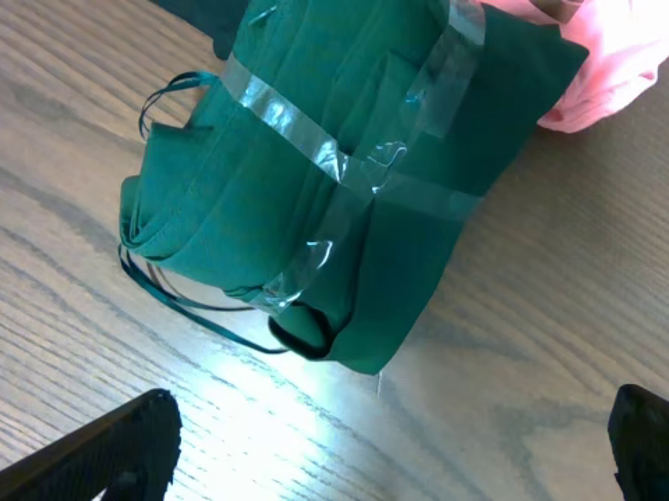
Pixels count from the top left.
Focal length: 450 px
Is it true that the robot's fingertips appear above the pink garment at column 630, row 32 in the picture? No.
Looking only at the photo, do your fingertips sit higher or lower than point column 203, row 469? The fingertips are higher in the photo.
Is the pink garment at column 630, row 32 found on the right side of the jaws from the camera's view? Yes.
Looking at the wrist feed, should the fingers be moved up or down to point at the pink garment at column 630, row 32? Looks like up.
